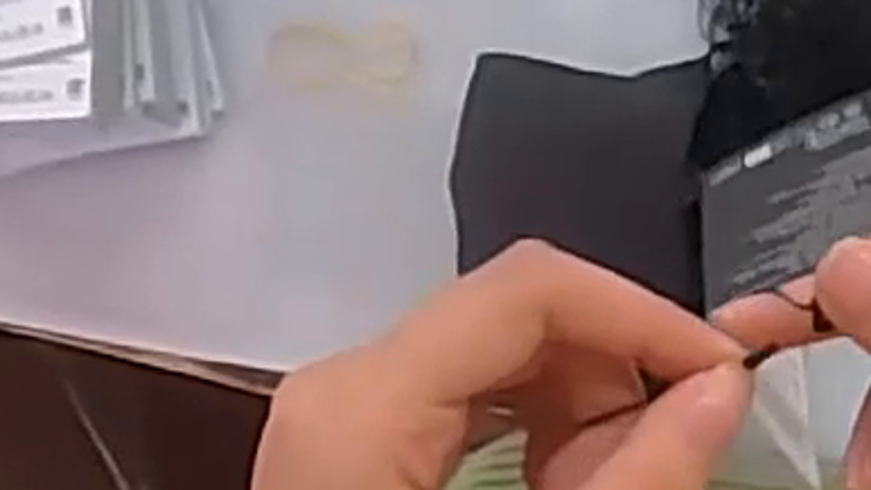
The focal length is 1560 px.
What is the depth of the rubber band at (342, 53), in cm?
55.9
